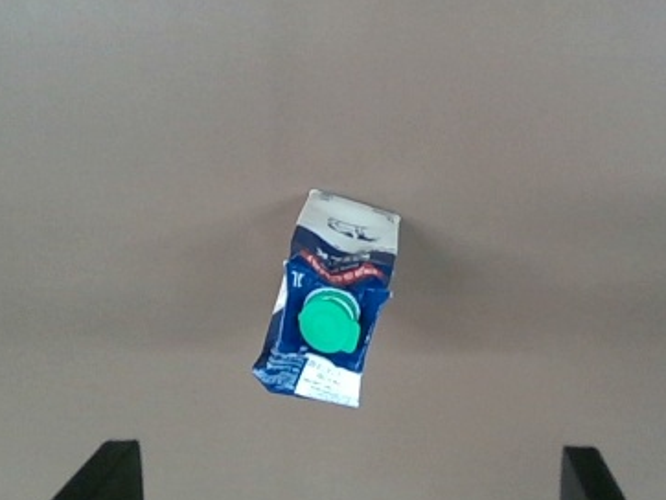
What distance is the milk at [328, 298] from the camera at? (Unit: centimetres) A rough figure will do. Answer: approximately 39 centimetres
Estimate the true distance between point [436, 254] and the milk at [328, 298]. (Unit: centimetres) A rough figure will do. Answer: approximately 21 centimetres
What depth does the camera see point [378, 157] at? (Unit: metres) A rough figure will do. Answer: approximately 0.56 metres
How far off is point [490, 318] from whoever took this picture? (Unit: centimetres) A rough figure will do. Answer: approximately 59 centimetres
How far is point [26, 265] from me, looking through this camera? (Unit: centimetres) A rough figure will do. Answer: approximately 61 centimetres
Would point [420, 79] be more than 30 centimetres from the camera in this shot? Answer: yes
